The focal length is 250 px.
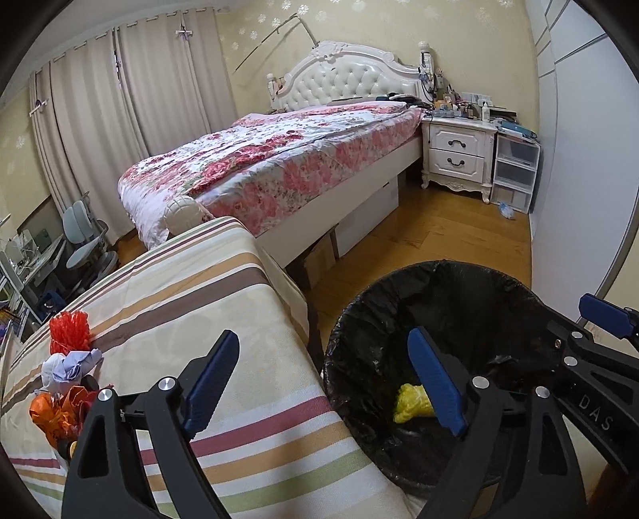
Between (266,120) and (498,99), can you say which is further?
(266,120)

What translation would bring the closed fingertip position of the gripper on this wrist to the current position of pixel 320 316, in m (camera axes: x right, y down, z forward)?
(-0.008, 0.159, 0.840)

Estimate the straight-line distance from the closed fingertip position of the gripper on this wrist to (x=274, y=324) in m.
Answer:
0.06

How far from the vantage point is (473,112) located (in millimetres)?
1271

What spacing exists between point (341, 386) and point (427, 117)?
5.646 ft

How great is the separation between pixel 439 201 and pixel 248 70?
284.9cm

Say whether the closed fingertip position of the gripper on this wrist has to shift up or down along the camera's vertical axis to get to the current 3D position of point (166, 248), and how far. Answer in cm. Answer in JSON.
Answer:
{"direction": "up", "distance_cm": 6.6}

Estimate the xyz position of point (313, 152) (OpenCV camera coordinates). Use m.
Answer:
(-0.031, -0.398, 0.775)

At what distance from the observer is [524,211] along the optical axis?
4.074ft

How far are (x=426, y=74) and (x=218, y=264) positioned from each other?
2.05 m

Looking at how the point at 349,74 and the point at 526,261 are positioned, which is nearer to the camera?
the point at 526,261

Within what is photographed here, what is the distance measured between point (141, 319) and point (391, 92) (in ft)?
7.22

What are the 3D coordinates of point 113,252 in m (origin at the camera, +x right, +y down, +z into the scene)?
(-2.041, -0.155, 1.735)

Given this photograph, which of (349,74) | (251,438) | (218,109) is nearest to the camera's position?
(251,438)

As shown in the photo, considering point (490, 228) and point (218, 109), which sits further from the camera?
point (218, 109)

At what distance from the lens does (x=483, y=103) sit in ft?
4.00

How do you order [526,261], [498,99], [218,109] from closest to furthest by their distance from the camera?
[526,261]
[498,99]
[218,109]

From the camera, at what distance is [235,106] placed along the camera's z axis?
255.2 cm

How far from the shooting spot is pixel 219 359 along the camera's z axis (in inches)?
3.62

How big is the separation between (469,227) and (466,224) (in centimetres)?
3.3

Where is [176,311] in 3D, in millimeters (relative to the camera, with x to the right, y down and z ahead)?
(-143, 42, 208)

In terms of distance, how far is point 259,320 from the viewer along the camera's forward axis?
187mm

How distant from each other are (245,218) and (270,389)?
59.0cm

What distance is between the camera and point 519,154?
42.52 inches

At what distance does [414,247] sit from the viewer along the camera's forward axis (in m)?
1.19

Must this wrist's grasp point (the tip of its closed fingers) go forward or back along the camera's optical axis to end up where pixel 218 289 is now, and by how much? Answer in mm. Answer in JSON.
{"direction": "forward", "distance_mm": 93}

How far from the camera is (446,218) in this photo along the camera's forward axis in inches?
52.85
